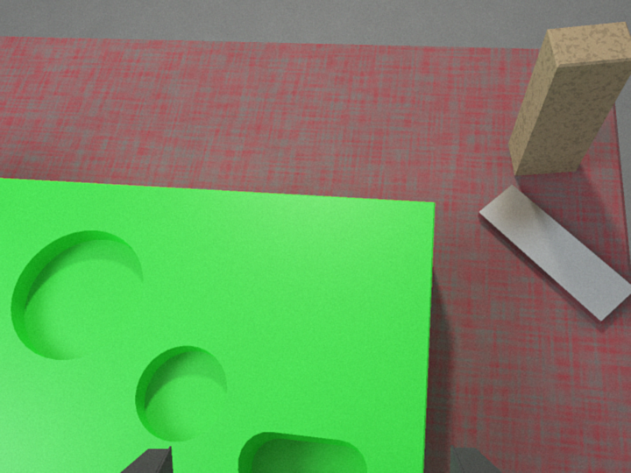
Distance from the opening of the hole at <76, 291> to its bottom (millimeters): 9
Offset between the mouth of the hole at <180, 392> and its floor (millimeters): 9
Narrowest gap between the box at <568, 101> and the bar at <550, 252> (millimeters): 7
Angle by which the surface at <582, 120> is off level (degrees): 90
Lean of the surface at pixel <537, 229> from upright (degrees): 90
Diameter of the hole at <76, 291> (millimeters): 54
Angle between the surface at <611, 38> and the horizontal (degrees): 0
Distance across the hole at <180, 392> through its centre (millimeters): 34
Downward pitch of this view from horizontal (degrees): 64
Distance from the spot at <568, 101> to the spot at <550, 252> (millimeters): 66
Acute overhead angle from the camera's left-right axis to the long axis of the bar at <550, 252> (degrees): 51
